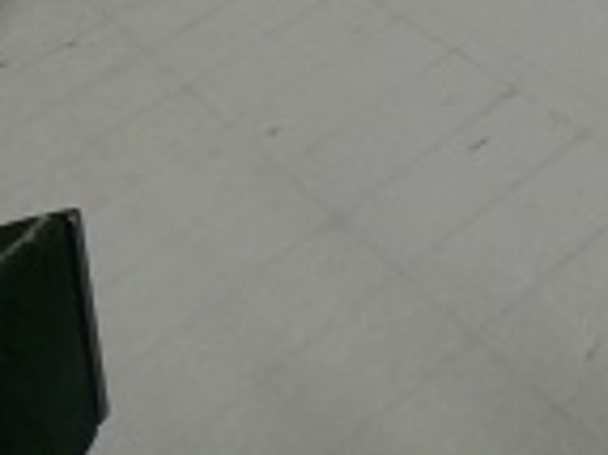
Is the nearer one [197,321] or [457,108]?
[197,321]

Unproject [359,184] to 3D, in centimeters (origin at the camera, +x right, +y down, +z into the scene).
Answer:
(1.1, -0.8, 18.1)

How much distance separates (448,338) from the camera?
0.15 meters

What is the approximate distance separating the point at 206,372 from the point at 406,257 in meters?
0.04

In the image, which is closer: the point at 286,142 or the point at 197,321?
the point at 197,321

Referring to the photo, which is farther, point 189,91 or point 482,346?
point 189,91

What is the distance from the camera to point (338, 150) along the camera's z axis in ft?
0.62

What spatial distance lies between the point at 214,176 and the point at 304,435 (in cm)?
6.4

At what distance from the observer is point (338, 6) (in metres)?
0.22

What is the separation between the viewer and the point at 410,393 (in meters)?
0.15

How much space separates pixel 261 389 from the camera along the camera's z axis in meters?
0.15

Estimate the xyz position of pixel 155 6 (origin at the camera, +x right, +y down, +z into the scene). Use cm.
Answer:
(-3.7, -5.6, 23.9)

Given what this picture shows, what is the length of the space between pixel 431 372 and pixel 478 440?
0.01 metres

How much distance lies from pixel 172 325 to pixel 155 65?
0.08 meters

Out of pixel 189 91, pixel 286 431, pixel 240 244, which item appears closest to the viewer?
pixel 286 431

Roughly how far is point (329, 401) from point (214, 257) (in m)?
0.04

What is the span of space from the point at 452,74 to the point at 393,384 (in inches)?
3.02

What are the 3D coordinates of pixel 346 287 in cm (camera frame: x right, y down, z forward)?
(0.8, 1.1, 16.5)

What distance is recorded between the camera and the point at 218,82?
0.21 metres

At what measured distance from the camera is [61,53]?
234 millimetres

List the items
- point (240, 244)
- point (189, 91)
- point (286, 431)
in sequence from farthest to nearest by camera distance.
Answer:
point (189, 91), point (240, 244), point (286, 431)

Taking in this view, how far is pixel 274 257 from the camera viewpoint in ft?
0.57

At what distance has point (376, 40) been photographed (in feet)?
0.69
